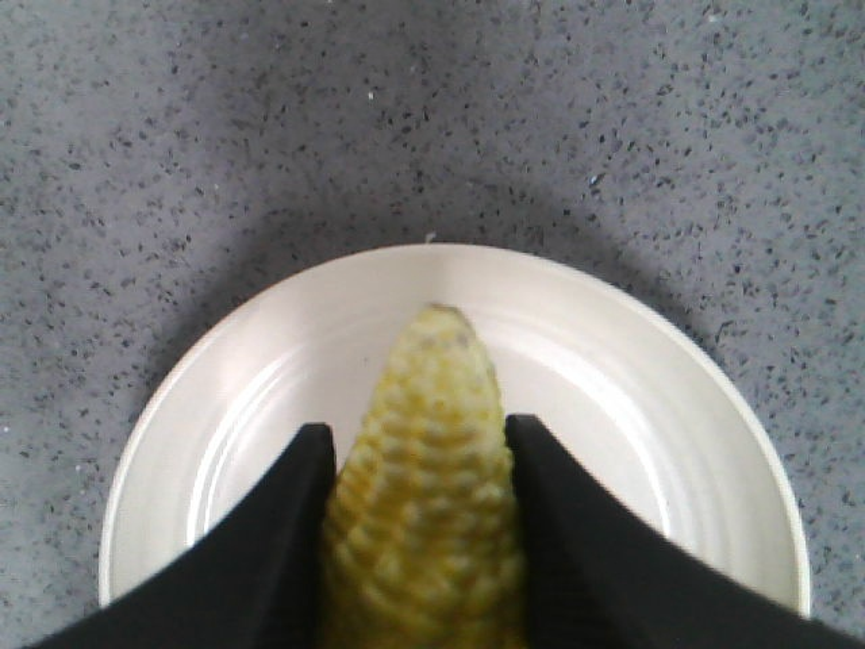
**Question:** What is the depth value of the corn in mm? A rough figure will do. Number only.
**Answer:** 88

